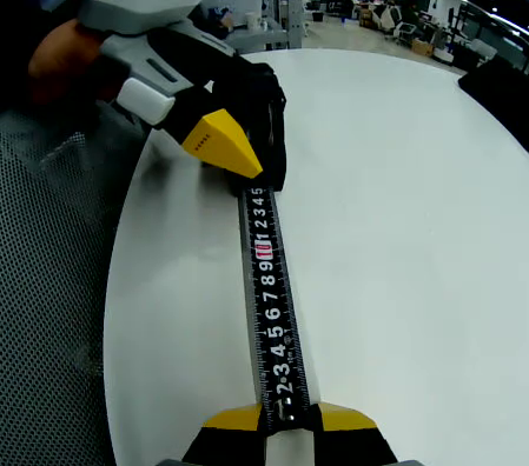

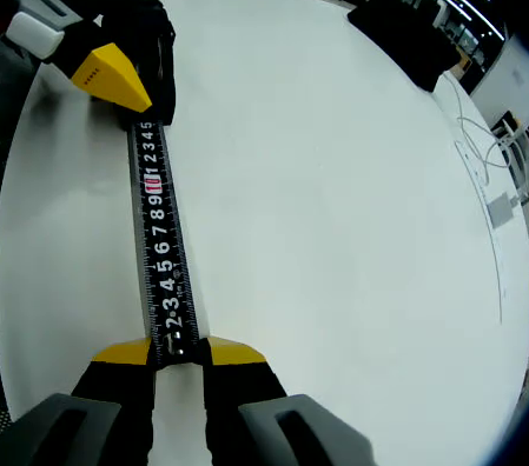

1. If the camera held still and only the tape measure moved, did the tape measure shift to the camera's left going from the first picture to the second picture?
yes
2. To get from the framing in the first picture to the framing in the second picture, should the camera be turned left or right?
right
